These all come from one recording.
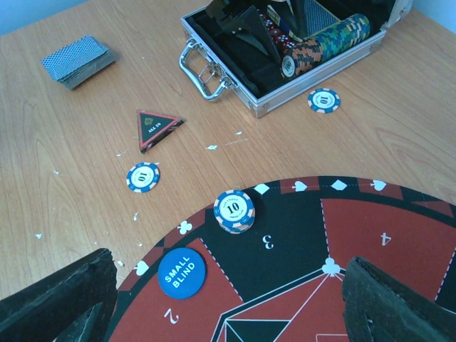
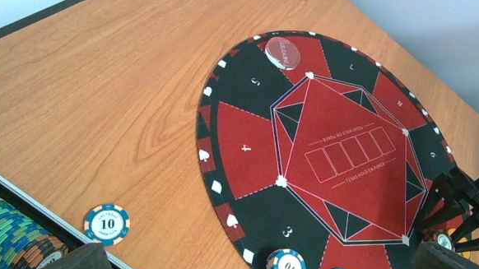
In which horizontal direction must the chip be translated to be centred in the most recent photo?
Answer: Right
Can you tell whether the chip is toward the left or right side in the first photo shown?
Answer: Left
